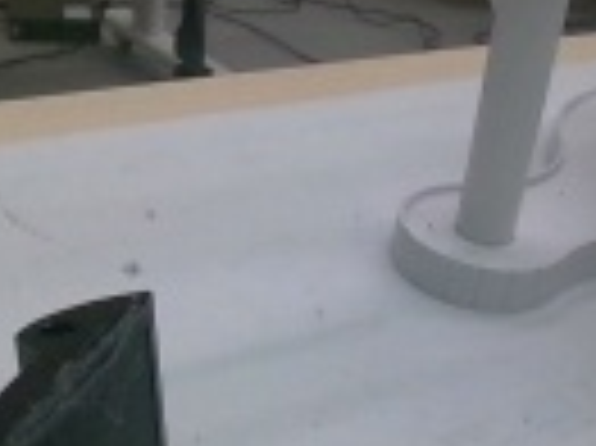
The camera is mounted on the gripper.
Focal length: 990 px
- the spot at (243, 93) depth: 17.2 inches
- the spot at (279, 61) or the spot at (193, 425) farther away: The spot at (279, 61)
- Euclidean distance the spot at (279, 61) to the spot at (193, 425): 77.4 inches
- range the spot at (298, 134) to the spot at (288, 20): 80.9 inches
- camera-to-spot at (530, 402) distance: 10.6 inches
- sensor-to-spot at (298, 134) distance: 16.0 inches
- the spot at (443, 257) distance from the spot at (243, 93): 6.3 inches
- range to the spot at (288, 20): 95.1 inches
